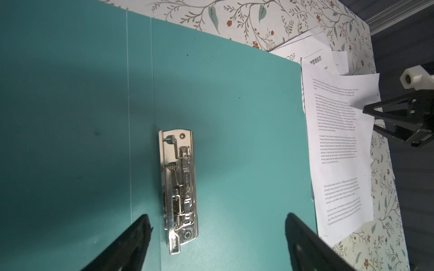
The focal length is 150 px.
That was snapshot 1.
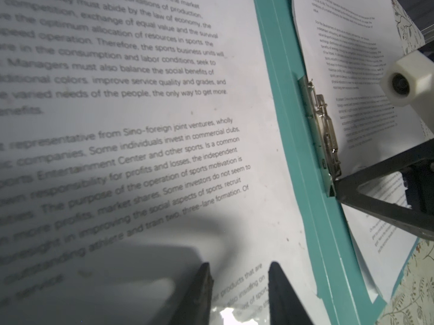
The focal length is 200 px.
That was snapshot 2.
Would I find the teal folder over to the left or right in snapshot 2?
Right

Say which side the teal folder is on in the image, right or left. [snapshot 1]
Left

